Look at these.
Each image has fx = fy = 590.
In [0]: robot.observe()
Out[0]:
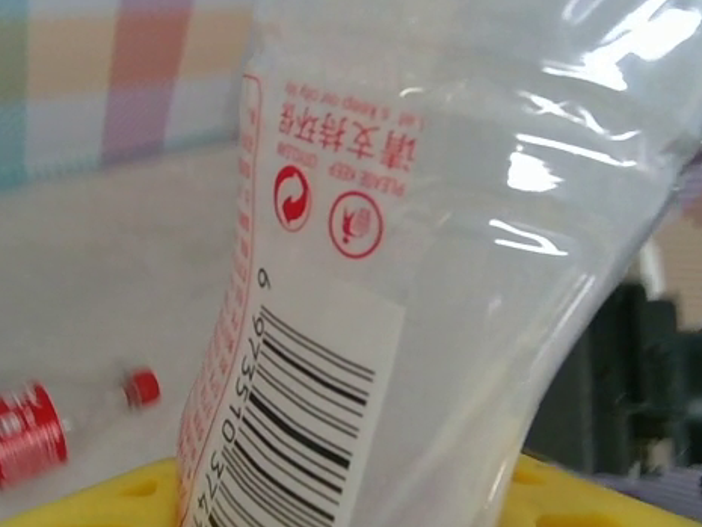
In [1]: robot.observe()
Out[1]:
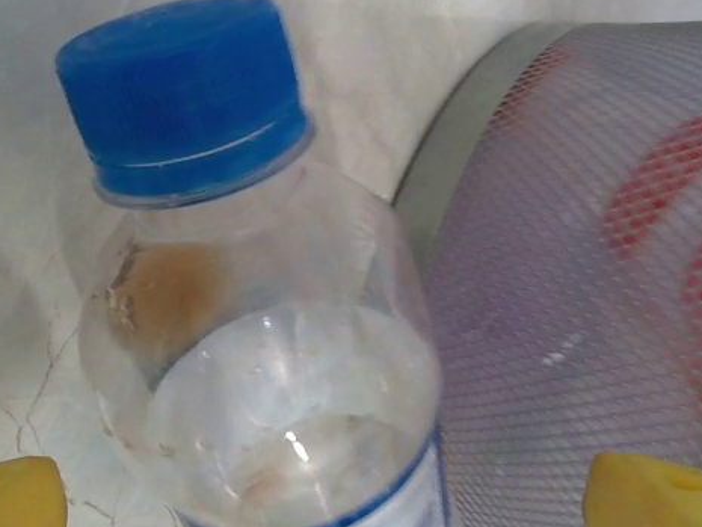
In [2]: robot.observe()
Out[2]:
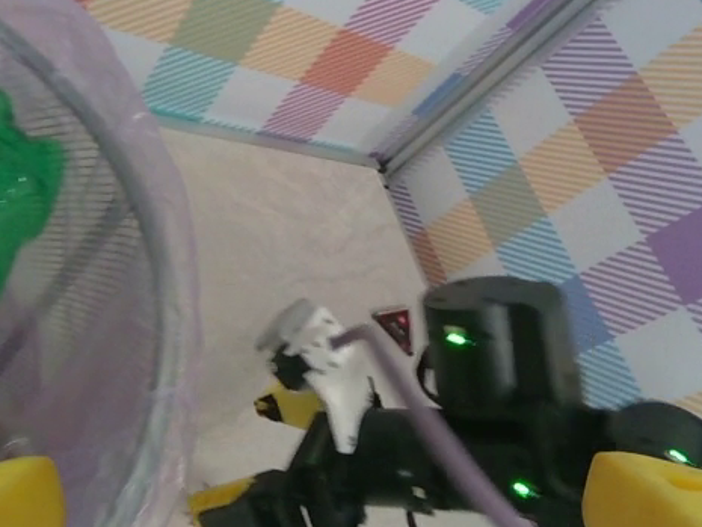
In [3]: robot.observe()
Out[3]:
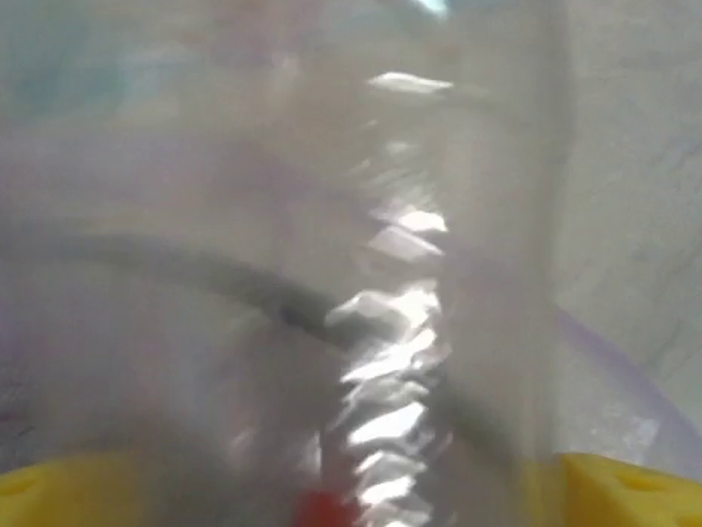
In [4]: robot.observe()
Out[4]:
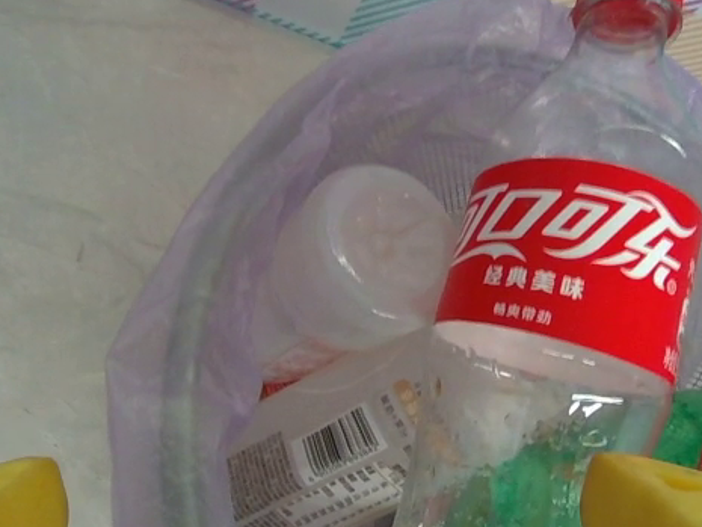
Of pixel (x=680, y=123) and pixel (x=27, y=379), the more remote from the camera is pixel (x=27, y=379).
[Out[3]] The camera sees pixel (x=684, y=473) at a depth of 39.3cm.
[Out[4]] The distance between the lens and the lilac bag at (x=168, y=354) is 11.9cm.
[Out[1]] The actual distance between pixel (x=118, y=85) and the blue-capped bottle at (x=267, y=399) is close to 4.5cm.
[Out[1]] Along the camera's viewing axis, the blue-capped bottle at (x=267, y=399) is 8.2cm out.
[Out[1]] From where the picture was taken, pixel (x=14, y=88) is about 9.0cm away.
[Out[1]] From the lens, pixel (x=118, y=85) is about 6.5cm away.
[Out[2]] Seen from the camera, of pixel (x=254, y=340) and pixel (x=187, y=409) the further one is pixel (x=254, y=340).
